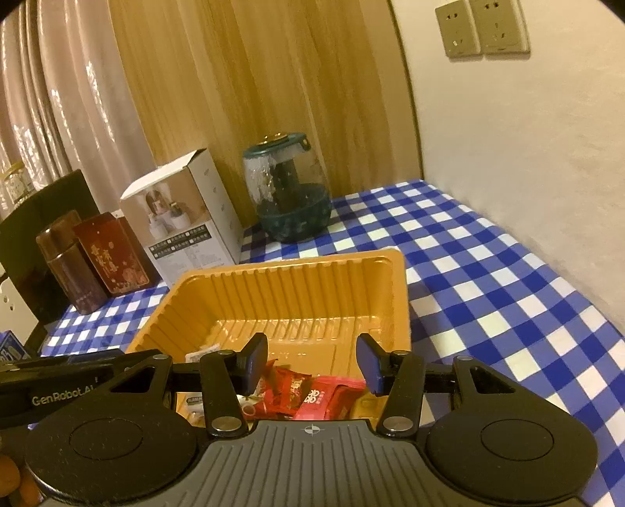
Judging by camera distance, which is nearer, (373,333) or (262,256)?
(373,333)

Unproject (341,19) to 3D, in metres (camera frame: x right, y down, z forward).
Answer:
(0.053, -0.455, 0.383)

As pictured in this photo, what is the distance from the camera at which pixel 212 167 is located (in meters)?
0.467

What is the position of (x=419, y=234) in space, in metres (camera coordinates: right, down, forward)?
(0.159, -0.053, 0.412)

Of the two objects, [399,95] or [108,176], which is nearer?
[399,95]

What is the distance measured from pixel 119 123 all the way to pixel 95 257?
1.095m

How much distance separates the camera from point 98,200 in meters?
1.269

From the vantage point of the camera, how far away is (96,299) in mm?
473

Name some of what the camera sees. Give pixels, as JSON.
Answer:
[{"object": "clear packet", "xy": [195, 356]}]

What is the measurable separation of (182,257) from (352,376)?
327 millimetres

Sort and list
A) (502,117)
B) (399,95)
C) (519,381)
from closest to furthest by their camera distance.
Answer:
(519,381) → (502,117) → (399,95)

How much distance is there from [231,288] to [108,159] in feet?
4.586

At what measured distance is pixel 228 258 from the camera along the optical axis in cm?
44.9

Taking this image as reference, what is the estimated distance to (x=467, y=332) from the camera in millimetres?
254

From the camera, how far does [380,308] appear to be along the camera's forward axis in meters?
0.296

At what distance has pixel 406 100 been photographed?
19.07 inches

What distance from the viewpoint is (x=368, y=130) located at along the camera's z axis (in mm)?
511

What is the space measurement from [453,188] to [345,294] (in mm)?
334
